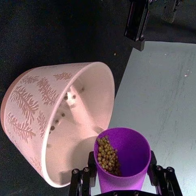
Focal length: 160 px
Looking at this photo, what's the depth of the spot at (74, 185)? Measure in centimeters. 12.4 cm or so.
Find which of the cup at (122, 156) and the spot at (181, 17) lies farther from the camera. The more distant is the spot at (181, 17).
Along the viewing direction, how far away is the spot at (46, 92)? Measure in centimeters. 13.2 cm or so.
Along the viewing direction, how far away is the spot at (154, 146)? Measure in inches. Roughly 26.3 in from the viewpoint.
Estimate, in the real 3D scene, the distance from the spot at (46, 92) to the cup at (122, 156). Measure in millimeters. Somewhere around 103 mm.
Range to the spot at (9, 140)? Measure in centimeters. It's about 19.0 cm away.
